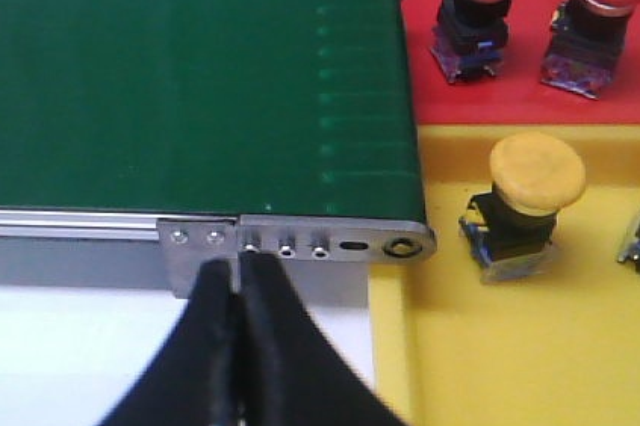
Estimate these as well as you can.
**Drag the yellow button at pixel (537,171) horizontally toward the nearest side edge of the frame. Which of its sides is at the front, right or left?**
right

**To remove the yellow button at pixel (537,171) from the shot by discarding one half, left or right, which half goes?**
right

